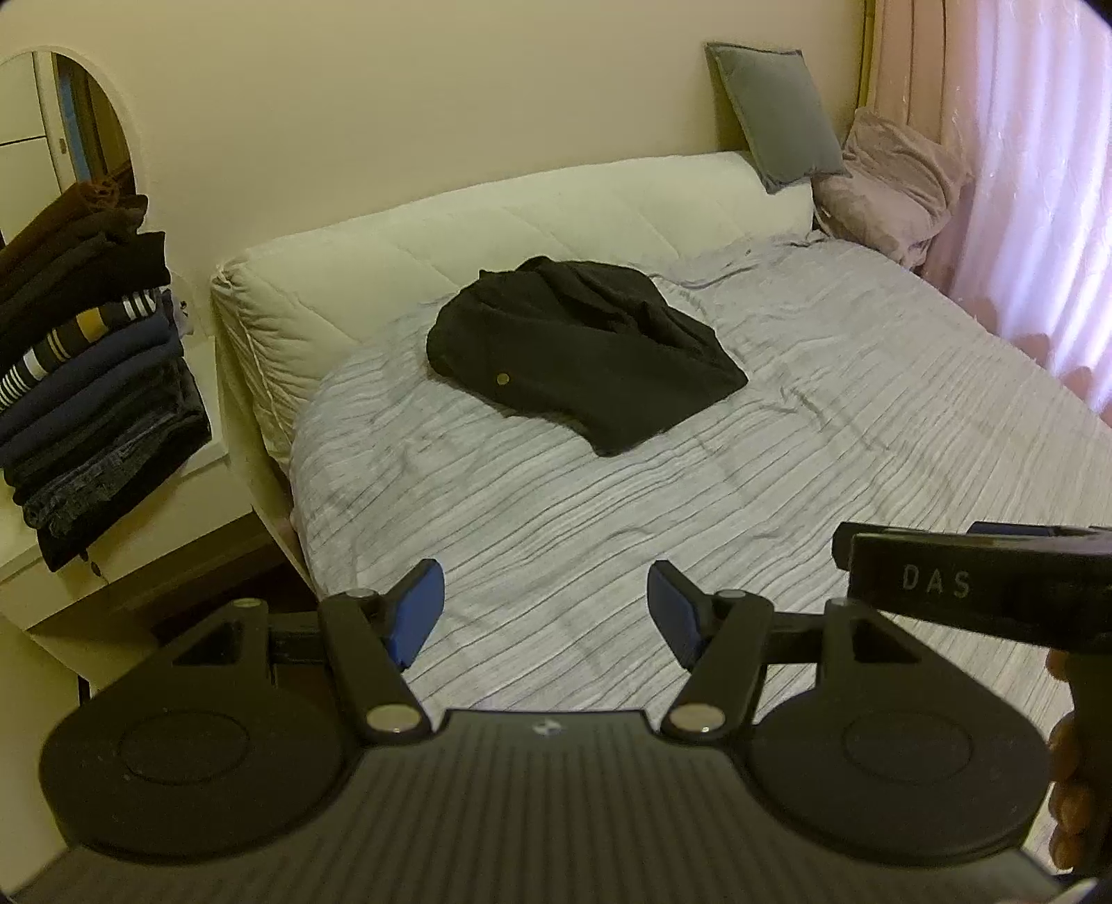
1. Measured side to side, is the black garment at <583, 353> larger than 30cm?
Yes
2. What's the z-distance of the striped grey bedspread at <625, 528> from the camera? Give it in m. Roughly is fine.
0.60m
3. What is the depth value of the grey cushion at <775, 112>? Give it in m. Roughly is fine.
1.08m
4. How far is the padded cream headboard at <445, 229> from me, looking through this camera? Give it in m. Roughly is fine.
0.86m
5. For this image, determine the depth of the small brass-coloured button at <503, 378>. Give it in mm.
681mm
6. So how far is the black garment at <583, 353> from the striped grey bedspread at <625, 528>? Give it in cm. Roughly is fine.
24cm
